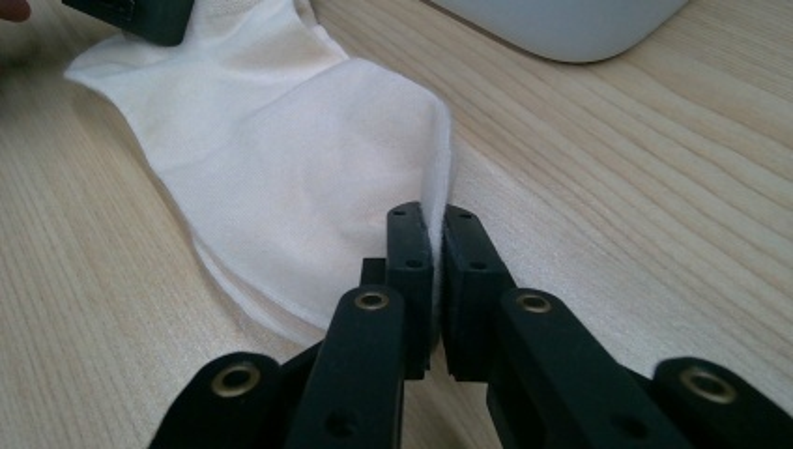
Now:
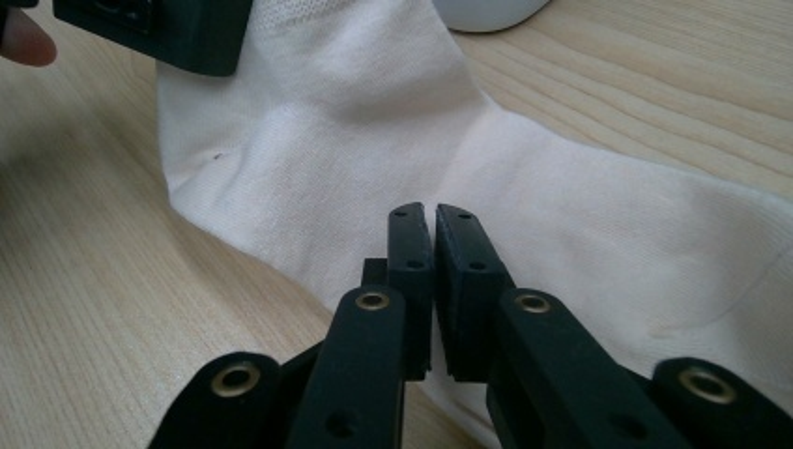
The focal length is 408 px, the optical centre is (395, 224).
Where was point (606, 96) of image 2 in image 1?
[721, 160]
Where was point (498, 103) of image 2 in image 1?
[591, 155]
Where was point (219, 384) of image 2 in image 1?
on the gripper
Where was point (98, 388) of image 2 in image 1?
out of view
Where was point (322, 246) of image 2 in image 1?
hidden
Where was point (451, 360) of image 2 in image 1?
on the gripper
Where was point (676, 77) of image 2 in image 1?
out of view
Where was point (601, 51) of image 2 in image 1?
[713, 101]
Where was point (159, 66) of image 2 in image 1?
moved
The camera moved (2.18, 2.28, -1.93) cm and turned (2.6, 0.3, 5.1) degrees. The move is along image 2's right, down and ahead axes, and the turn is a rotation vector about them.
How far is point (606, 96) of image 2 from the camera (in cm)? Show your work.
Same point in image 1: (721, 160)
Lens distortion: small
Corrected for the turn = (721, 160) rotated by (-2.6, -0.3, -5.1) degrees = (709, 151)
Parallax in x = 709 - 606 = 103 px
Pixels from centre = 709 - 395 = 314 px
Depth = (focal length · move right - pixels from centre · move ahead) / parallax = (408 · 2.18 - 314 · (-1.93)) / 103 = (889.44 - (-606.02)) / 103 = 1495.46 / 103 = 14.5 cm
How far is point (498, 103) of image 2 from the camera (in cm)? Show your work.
Same point in image 1: (591, 155)
Lens distortion: small
Corrected for the turn = (591, 155) rotated by (-2.6, -0.3, -5.1) degrees = (581, 157)
Parallax in x = 581 - 498 = 83 px
Pixels from centre = 581 - 395 = 186 px
Depth = (focal length · move right - pixels from centre · move ahead) / parallax = (408 · 2.18 - 186 · (-1.93)) / 83 = (889.44 - (-358.98)) / 83 = 1248.42 / 83 = 15.0 cm
